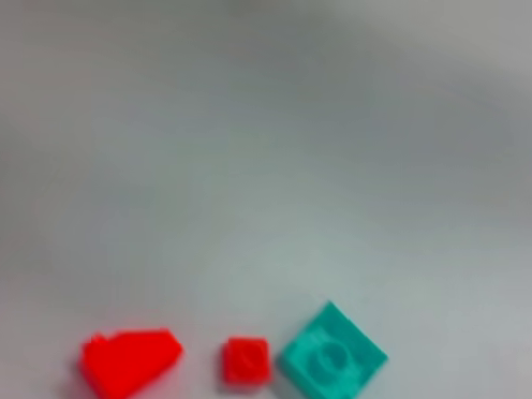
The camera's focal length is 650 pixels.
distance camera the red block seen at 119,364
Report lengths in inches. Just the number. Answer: 9.0
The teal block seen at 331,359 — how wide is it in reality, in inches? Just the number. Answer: 1.2
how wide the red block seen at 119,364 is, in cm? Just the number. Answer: 2.0
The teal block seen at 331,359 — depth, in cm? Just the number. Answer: 25.7
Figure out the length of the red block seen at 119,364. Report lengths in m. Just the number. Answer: 0.032
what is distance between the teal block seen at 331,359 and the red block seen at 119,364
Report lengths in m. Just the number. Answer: 0.084
